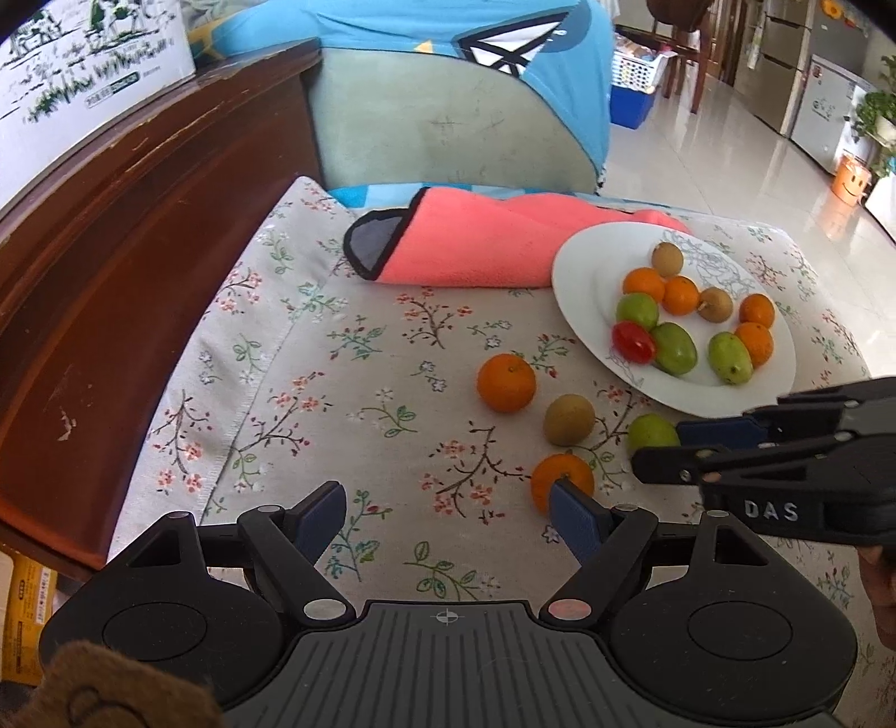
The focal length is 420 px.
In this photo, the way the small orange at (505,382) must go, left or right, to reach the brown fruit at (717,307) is right.
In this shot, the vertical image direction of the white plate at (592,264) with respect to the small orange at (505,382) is up.
